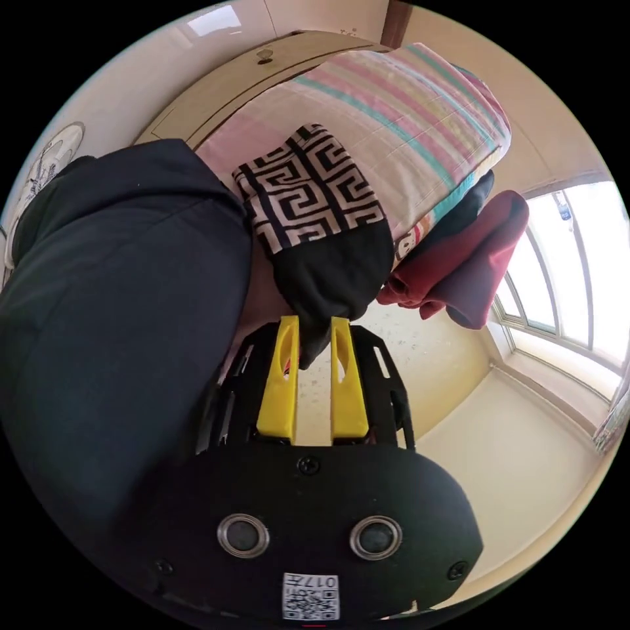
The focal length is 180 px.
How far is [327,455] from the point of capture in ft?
0.16

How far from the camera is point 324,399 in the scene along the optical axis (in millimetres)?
2562
